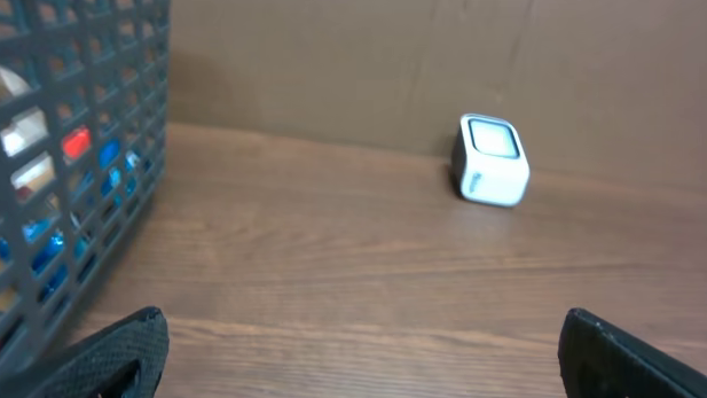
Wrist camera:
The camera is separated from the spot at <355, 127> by 62.5 centimeters.
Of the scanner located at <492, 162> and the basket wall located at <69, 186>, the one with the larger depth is the scanner.
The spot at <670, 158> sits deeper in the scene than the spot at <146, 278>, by 38.7 centimeters.
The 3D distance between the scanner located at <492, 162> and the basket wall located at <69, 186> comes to 46.2 centimeters.
